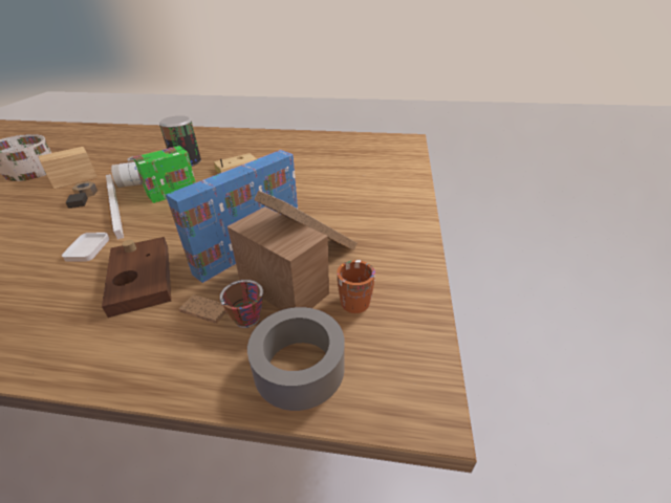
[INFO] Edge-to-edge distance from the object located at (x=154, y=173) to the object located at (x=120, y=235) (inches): 2.3
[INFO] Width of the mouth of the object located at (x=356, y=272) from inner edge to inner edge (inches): 1.7
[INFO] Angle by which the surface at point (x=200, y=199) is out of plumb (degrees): 1
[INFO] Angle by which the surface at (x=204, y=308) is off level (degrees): 0
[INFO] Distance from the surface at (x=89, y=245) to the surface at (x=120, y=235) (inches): 2.0
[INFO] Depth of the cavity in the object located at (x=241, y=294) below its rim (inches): 1.8
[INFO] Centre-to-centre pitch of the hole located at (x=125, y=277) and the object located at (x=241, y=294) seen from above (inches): 8.0
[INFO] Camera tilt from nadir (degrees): 53
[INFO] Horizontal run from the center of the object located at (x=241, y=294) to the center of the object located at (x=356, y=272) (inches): 6.1
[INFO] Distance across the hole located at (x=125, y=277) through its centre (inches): 1.4
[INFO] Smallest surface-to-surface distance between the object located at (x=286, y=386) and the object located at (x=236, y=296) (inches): 1.2
